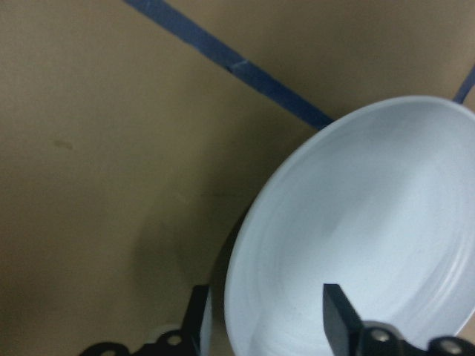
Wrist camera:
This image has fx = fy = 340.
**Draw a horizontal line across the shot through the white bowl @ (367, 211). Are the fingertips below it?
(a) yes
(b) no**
(a)

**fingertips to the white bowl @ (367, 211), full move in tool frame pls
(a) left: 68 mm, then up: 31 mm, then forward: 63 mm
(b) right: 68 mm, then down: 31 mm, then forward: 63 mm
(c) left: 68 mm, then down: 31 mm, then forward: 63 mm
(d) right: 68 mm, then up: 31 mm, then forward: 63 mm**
(d)

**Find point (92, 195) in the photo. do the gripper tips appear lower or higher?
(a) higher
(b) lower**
(b)

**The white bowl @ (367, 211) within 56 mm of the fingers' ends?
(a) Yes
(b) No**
(b)

